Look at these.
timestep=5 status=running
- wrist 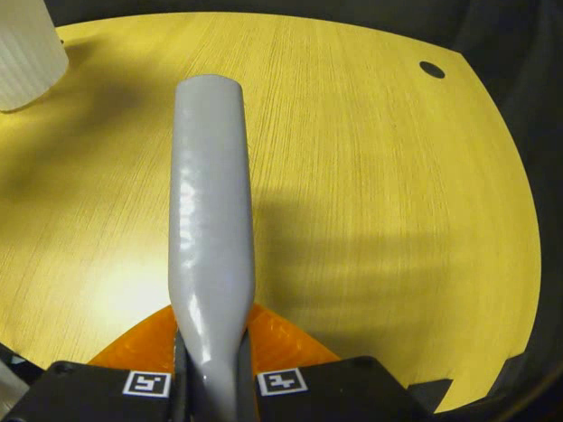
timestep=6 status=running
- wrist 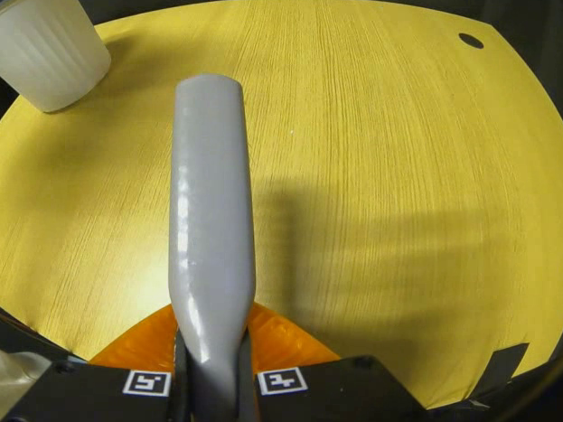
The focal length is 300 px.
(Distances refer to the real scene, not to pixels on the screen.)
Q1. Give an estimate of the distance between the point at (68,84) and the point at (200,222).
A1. Around 313 mm

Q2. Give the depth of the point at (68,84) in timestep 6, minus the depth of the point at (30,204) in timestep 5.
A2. 58 mm

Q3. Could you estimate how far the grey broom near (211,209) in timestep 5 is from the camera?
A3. Around 114 mm

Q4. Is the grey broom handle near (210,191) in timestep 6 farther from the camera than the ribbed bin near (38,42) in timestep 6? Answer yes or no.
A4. No

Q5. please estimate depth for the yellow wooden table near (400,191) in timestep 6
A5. Around 209 mm

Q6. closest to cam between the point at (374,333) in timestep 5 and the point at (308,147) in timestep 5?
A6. The point at (374,333) in timestep 5

